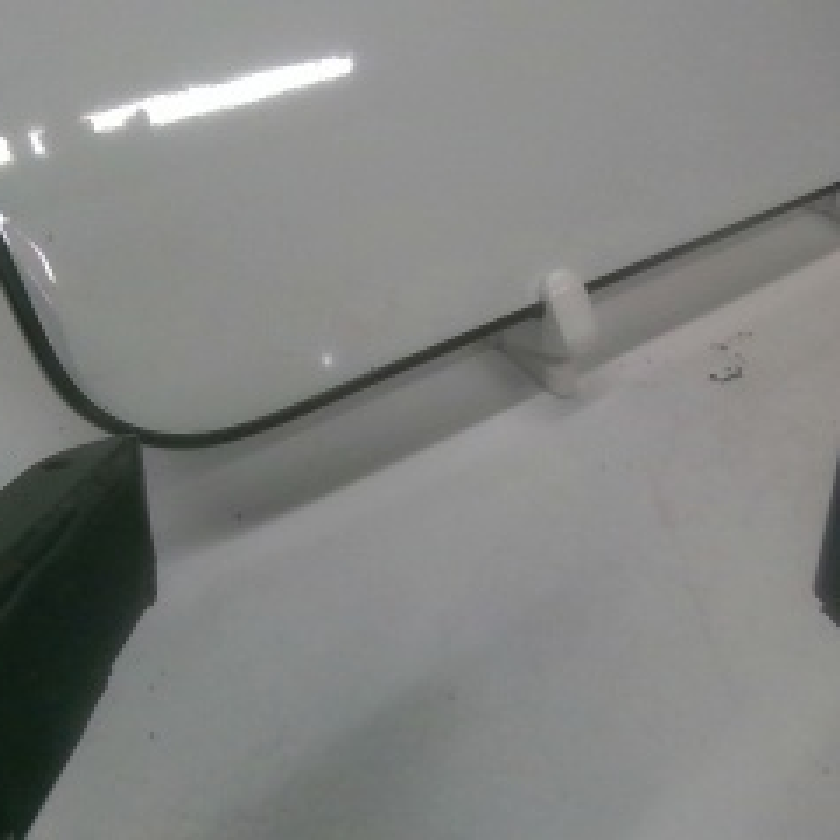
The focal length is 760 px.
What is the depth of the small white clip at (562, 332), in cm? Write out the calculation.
True size ≈ 2.7 cm
Opposite edges: (531, 372), (590, 299)
Size in pixels = sqrt((590 - 531)^2 + (372 - 299)^2) = 94 px
Distance = focal length * true size / size in pixels = 760 * 2.7 / 94 = 21.8 cm
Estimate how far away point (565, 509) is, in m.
0.191
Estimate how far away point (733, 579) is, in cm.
18.0
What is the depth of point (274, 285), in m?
0.167
